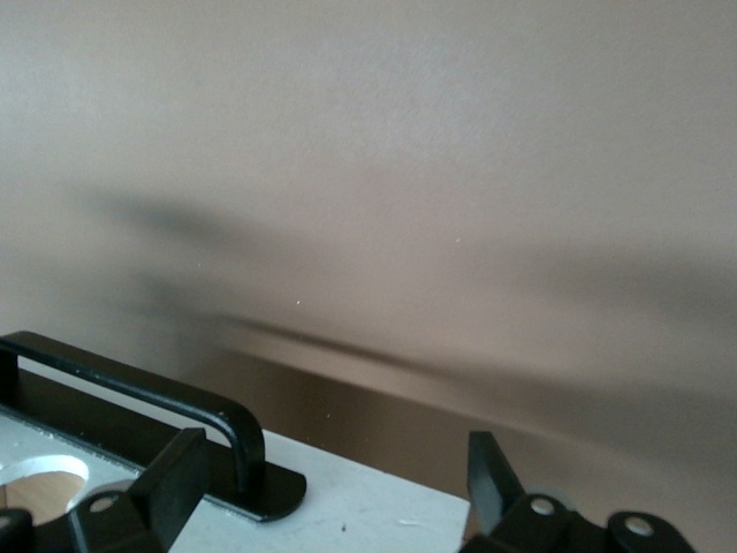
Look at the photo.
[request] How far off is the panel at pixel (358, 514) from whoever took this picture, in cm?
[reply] 18.5
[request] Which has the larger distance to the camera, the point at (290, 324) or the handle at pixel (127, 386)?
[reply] point at (290, 324)
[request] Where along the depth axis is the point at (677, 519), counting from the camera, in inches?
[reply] 10.3
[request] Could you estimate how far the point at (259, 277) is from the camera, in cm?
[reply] 33.9
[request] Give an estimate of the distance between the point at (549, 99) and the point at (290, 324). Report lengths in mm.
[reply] 228
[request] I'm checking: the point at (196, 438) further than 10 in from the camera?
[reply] No.
